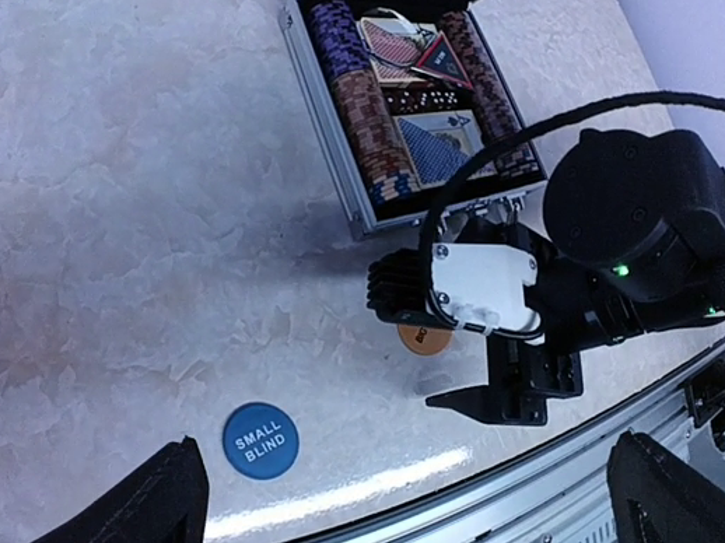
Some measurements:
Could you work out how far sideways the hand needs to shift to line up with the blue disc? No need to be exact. Left: 88 mm
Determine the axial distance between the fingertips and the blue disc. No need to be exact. 134 mm
